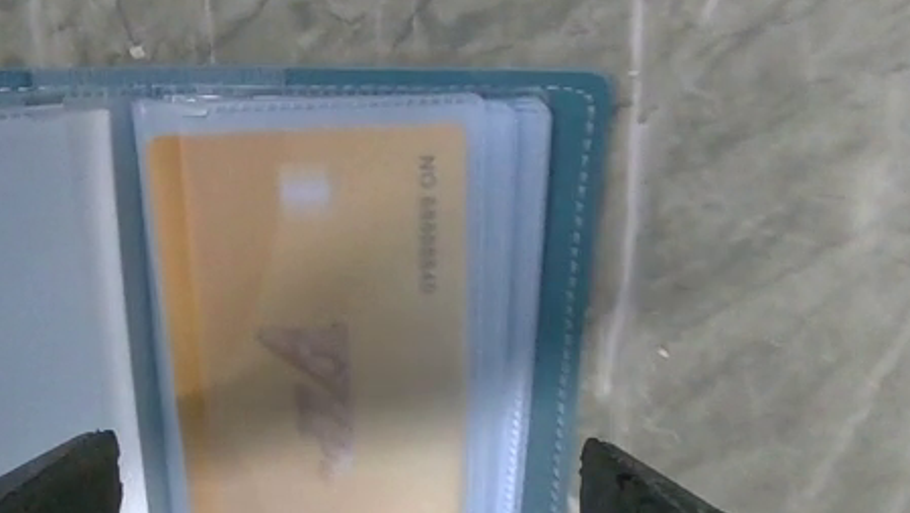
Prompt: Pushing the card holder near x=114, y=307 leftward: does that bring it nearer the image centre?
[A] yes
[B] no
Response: B

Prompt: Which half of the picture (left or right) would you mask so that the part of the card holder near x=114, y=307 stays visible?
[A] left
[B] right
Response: B

